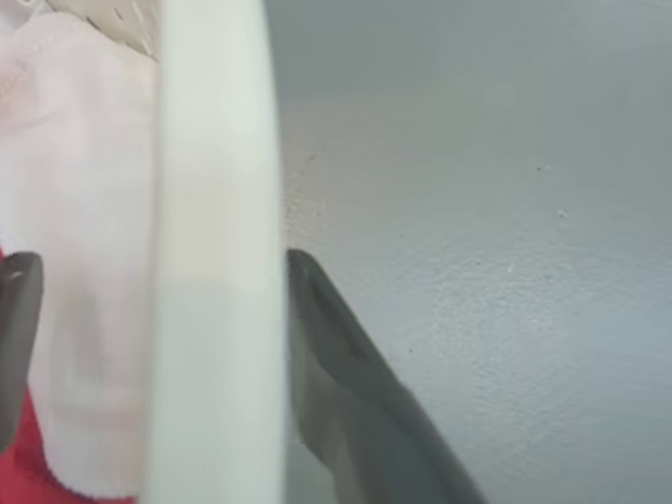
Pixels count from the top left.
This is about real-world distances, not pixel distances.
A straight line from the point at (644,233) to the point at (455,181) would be 60 mm long.
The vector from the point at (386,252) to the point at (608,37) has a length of 107 mm.
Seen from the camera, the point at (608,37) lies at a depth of 247 mm.
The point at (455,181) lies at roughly 234 mm from the camera.
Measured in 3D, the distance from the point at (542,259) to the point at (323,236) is 70 mm.
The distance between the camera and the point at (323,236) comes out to 227 mm.
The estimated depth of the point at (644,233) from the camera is 234 mm.
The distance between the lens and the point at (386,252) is 227 mm.
